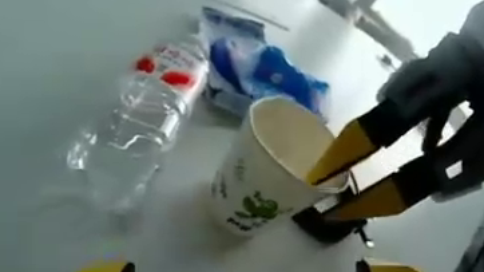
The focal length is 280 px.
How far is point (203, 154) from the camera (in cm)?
22.7
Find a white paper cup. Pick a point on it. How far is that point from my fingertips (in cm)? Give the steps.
Where the fingertips would meet: pixel (232, 255), depth ≈ 12.4 cm
White paper cup: pixel (258, 186), depth ≈ 15.0 cm
Ahead = object depth − fingertip depth = 15.0 − 12.4 = 2.6 cm
Right of the fingertips ≈ 1.4 cm
Down from the fingertips ≈ -2.9 cm
Distance = √(ahead² + right² + down²) = √(2.6² + 1.4² + (-2.9)²) = 4.1 cm
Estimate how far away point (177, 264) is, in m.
0.159
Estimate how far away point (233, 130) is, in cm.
26.5
